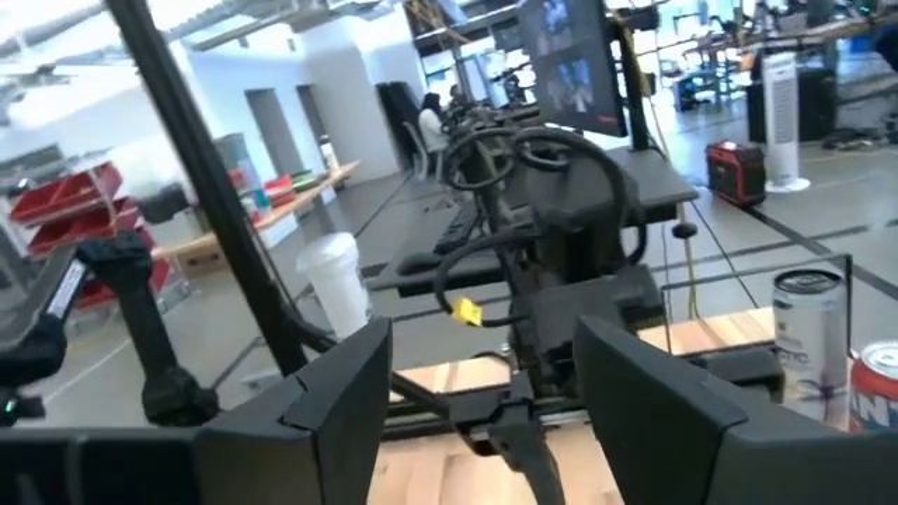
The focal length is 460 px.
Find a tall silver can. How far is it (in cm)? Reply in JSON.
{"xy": [808, 288], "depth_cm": 43.5}
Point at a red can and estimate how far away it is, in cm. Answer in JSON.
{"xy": [874, 369], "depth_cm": 37.0}
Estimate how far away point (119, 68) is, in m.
4.35
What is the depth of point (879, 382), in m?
0.36
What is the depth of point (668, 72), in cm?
481.0
